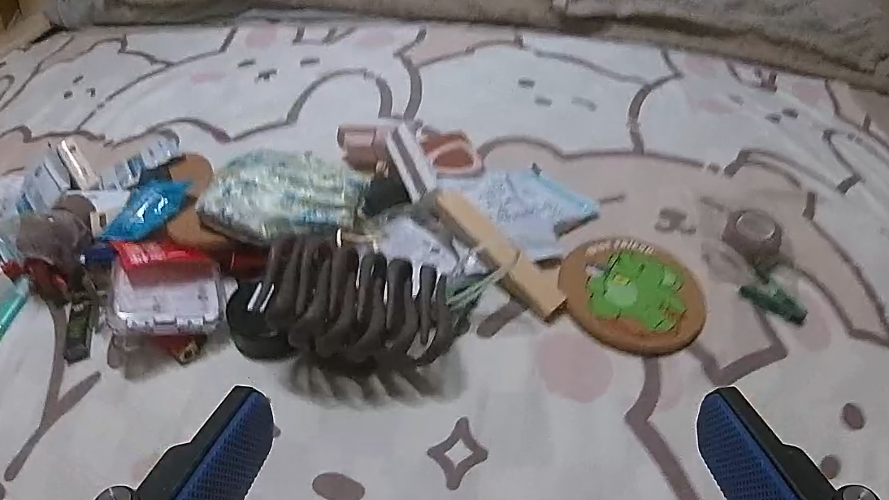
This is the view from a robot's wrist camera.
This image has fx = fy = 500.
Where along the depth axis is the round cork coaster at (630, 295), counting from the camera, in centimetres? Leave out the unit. 29.9
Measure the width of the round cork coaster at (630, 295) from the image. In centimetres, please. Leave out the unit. 9.7
